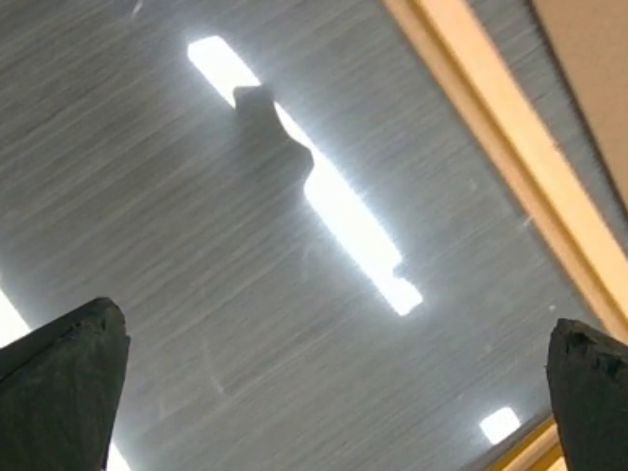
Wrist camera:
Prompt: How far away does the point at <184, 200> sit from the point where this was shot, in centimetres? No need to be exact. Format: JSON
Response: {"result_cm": 27}

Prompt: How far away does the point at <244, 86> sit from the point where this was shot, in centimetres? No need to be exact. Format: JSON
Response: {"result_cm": 26}

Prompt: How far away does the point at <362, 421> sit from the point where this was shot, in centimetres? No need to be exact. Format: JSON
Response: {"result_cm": 30}

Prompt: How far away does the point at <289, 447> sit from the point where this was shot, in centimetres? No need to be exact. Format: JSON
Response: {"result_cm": 30}

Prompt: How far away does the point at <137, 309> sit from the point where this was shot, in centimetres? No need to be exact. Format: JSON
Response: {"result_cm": 27}

